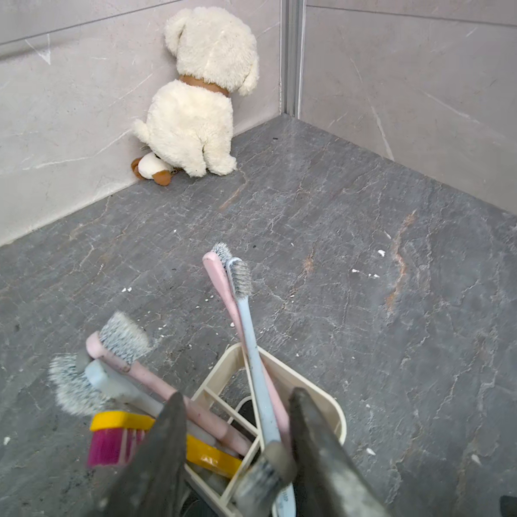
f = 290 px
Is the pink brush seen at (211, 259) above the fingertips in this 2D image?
yes
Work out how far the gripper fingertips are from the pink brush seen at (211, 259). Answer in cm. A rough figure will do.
about 8 cm
